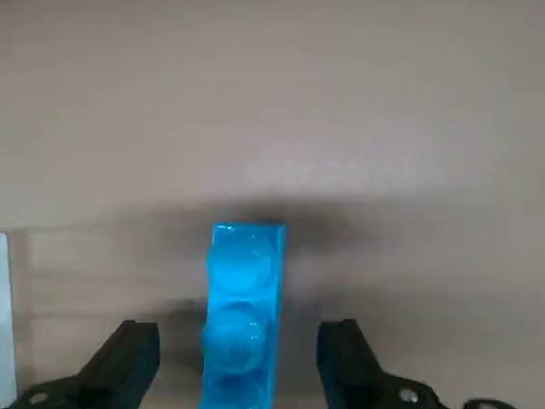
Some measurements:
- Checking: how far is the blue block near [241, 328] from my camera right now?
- 5.8 in
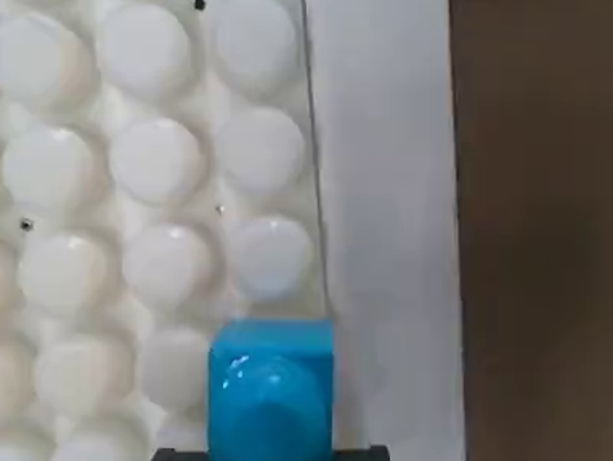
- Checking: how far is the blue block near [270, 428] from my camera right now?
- 4.8 in
